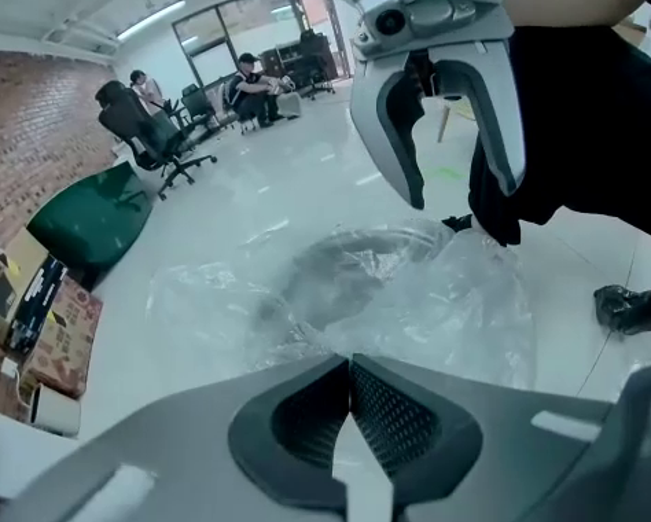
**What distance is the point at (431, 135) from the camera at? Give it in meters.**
1.00 m.

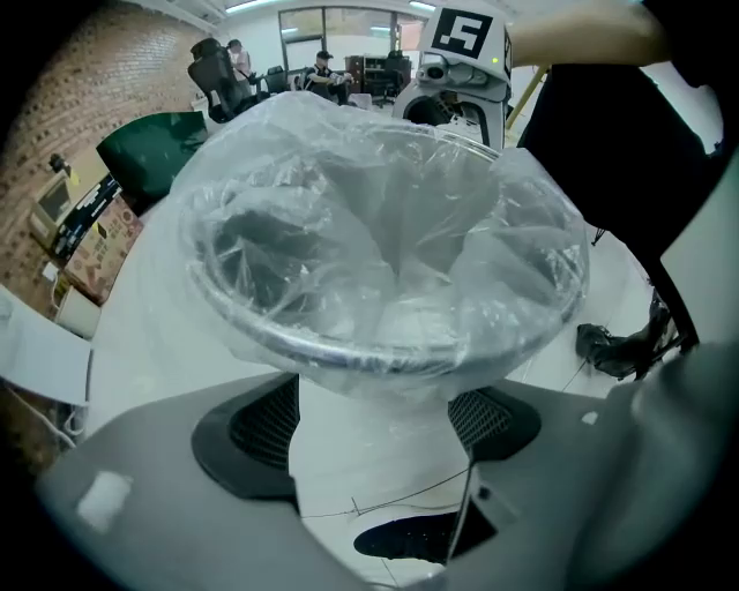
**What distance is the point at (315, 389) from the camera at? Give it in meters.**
0.28 m.

